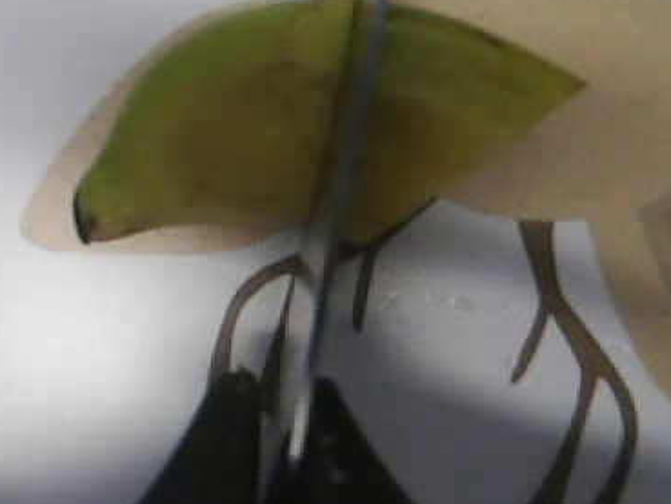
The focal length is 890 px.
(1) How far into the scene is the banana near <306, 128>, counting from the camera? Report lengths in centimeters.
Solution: ~14.0 centimeters
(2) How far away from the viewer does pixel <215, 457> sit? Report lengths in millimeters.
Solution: ~95 millimeters
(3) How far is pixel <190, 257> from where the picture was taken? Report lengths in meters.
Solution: ~0.144 meters
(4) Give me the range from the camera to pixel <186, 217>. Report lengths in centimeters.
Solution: ~14.2 centimeters
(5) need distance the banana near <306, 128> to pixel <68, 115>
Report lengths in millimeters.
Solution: ~39 millimeters
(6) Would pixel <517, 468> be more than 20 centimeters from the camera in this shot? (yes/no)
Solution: No
